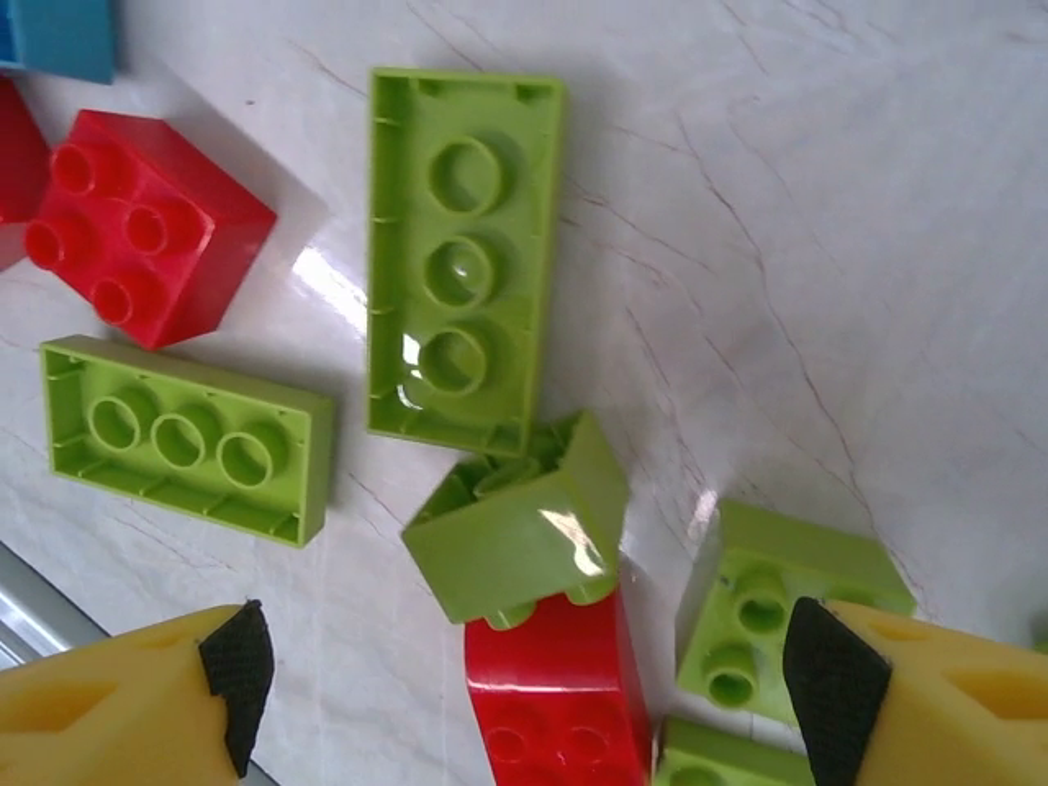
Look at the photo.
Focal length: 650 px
how long the lime green lego located at (208, 442) is, in centimeters? No need to be exact.
6
Give me the depth of the small lime green brick located at (511, 533). (Unit: centimeters) No need to be exact.
10
please estimate depth for the lime green lego located at (208, 442)
(Unit: centimeters) No need to be exact.
14
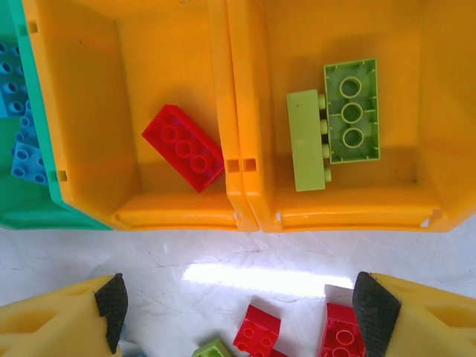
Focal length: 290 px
how long the red lego located at (172, 133) is, in centimeters? No need to be exact.
6
Give me the depth of the small blue lego located at (13, 94). (Unit: centimeters) No need to be exact.
25
please estimate depth for the red lego located at (172, 133)
(Unit: centimeters) No need to be exact.
22
